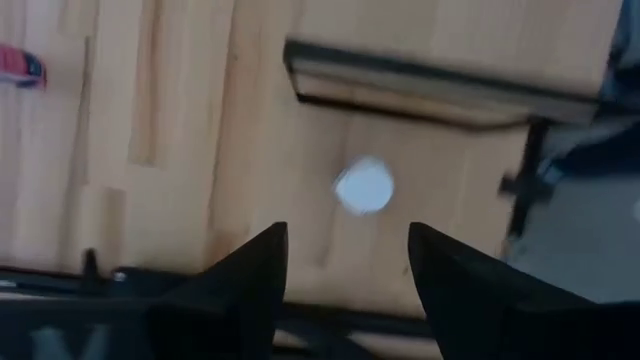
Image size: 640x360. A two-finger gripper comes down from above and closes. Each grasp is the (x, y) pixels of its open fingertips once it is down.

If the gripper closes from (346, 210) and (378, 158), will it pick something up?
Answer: Yes

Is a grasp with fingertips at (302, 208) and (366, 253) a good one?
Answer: No

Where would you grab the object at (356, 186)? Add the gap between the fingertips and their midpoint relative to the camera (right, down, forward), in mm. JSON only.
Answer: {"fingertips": [[343, 212], [382, 157]], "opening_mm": 63, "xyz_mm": [38, 2, 303]}

